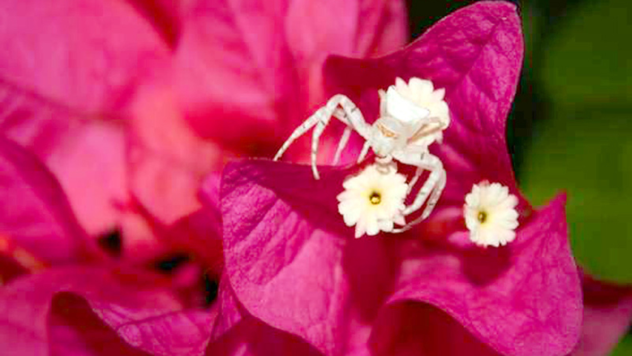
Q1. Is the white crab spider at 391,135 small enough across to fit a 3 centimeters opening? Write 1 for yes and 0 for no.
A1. 1

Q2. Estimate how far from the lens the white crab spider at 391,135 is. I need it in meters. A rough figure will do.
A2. 0.18 meters

